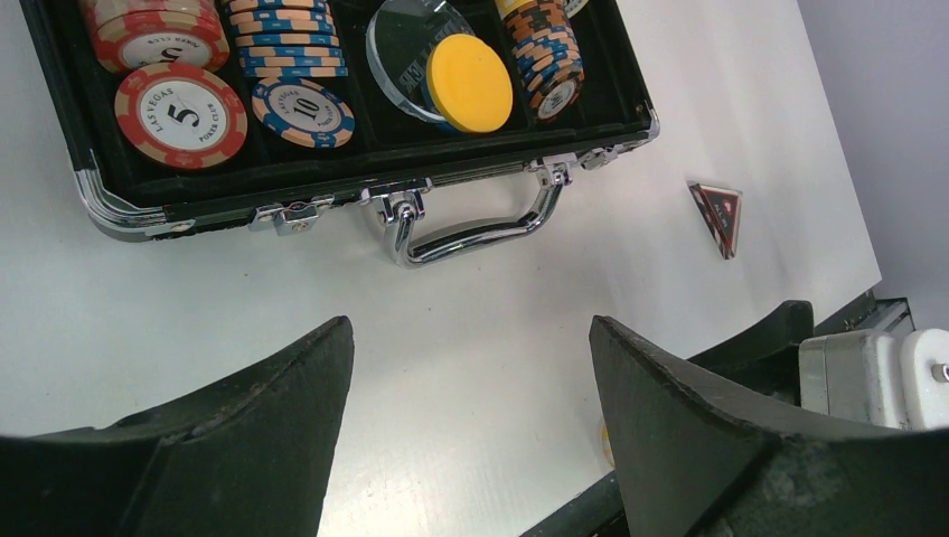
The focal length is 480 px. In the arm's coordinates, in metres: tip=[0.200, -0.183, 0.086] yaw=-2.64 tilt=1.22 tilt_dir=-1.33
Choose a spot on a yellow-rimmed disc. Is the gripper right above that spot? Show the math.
Yellow-rimmed disc: pixel (469, 81)
Going straight down, the gripper lands at: (370, 348)
Offset right in the picture ≈ 0.031 m
Offset up in the picture ≈ 0.129 m
Picture right, in the arm's axes = (cos(yaw), sin(yaw)) = (cos(-2.64), sin(-2.64)) = (-0.877, -0.481)
Picture up, in the arm's axes = (-sin(yaw), cos(yaw)) = (0.481, -0.877)
Move = offset right * picture right + offset up * picture up = 0.031 * (-0.877, -0.481) + 0.129 * (0.481, -0.877) = (0.035, -0.128) m
New position = tip + move = (0.200, -0.183) + (0.035, -0.128) = (0.235, -0.311) m
Length of the move = sqrt(0.035^2 + (-0.128)^2) = 0.133 m
Lined up (within 0.02 m)? 0.133 >= 0.02, so no
